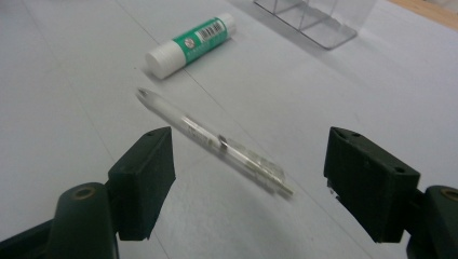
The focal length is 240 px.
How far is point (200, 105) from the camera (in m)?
0.199
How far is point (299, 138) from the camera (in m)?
0.184
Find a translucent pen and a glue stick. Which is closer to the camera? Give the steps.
Translucent pen: at (266, 172), depth ≈ 15.7 cm
Glue stick: at (182, 50), depth ≈ 20.7 cm
Compare the depths: 15.7 < 20.7
Closer to the camera: translucent pen
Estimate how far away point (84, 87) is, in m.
0.207
